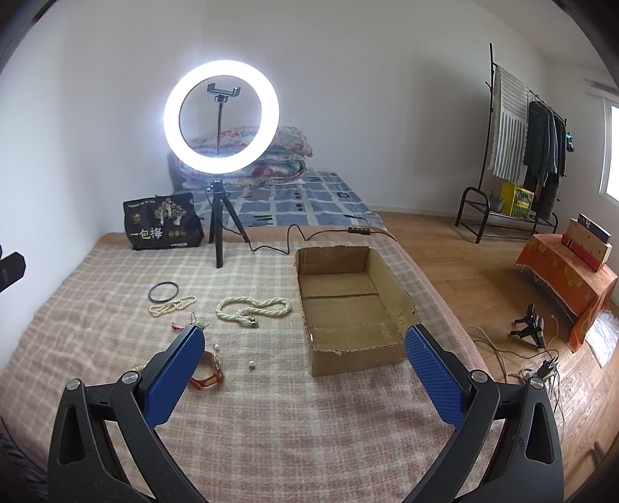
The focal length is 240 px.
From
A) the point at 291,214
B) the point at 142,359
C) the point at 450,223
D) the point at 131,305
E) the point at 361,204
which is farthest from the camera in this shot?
the point at 450,223

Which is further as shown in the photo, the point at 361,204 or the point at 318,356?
the point at 361,204

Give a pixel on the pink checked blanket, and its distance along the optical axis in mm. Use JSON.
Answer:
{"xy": [270, 406], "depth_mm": 258}

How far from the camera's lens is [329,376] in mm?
303

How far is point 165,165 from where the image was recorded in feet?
3.460

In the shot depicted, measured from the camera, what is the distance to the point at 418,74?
4.201 feet

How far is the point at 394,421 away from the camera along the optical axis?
0.235 metres

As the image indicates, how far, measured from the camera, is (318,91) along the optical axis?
138.4 centimetres

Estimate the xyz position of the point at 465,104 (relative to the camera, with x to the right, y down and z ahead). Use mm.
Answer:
(1385, -1311, 1375)

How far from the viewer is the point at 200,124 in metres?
1.372

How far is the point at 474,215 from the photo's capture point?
1844 mm

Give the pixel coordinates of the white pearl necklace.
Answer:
(253, 307)

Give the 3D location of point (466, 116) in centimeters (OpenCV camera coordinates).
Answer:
(139.8, -121.9, 143.4)

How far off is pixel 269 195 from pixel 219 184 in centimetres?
58.4

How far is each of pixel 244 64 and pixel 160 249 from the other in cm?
51.9

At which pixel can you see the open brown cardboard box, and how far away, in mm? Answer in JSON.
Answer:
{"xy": [348, 309], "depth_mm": 415}

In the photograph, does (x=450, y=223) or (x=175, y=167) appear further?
(x=450, y=223)

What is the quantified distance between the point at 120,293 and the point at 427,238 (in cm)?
168.1

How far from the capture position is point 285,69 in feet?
4.196

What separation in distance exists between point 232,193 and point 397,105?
1387mm
